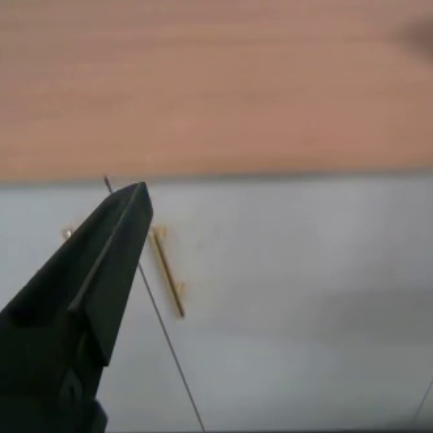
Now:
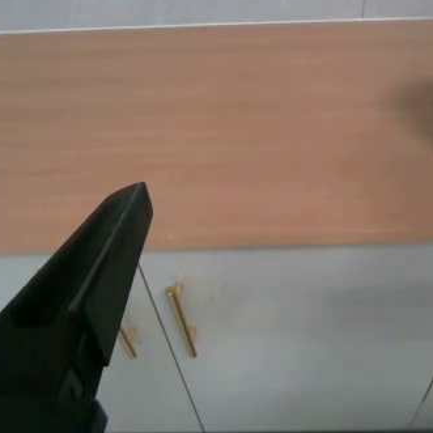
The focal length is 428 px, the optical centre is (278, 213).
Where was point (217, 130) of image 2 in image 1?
[208, 62]
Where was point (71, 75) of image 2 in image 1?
[51, 18]
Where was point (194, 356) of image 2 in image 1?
[182, 317]
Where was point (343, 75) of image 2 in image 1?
[348, 14]
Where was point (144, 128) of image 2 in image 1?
[127, 62]
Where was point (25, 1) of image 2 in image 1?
out of view
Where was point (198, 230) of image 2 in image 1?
[182, 154]
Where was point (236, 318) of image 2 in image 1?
[228, 271]
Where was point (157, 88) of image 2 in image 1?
[144, 27]
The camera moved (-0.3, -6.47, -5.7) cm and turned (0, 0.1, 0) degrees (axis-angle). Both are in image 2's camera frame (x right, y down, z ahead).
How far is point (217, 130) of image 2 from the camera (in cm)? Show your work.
In image 1: (208, 62)
Lens distortion: small
Corrected for the turn = (208, 62) rotated by (0, -0.1, 0) degrees = (207, 62)
Parallax in y = 62 − 130 = -68 px
Pixels from centre = 62 − 213 = -151 px
Depth = (focal length × move down − pixels from centre × move ahead) ÷ parallax = (428 × (-6.47) − (-151) × (-5.7)) ÷ (-68) = (-2769.16 − 860.7) ÷ (-68) = -3629.86 ÷ (-68) = 53.4 cm
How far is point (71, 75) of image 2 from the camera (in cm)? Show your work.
In image 1: (51, 18)
Lens distortion: small
Corrected for the turn = (51, 18) rotated by (0, -0.1, 0) degrees = (50, 18)
Parallax in y = 18 − 75 = -57 px
Pixels from centre = 18 − 213 = -195 px
Depth = (focal length × move down − pixels from centre × move ahead) ÷ parallax = (428 × (-6.47) − (-195) × (-5.7)) ÷ (-57) = (-2769.16 − 1111.5) ÷ (-57) = -3880.66 ÷ (-57) = 68.1 cm
